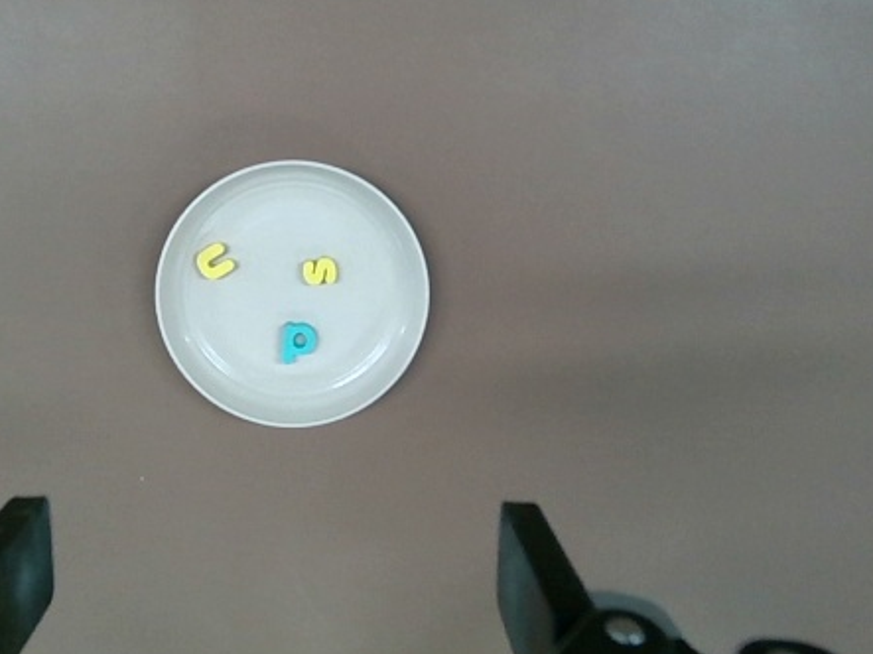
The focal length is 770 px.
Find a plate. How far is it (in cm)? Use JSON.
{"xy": [294, 268], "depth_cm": 56.7}
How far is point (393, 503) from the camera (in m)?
0.600
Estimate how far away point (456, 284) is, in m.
0.575
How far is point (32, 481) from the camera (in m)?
0.597
